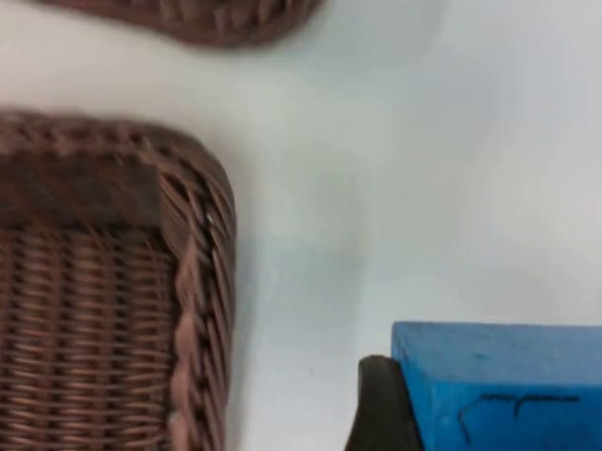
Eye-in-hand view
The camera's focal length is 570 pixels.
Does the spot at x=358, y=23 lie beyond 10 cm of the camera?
Yes
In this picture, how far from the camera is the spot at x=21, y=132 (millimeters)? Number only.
213
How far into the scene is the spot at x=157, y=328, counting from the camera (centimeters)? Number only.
25.2
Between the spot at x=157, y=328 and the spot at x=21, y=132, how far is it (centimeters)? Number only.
9.7
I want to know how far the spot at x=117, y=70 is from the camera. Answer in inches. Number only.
11.2
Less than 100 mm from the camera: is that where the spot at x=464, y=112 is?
No
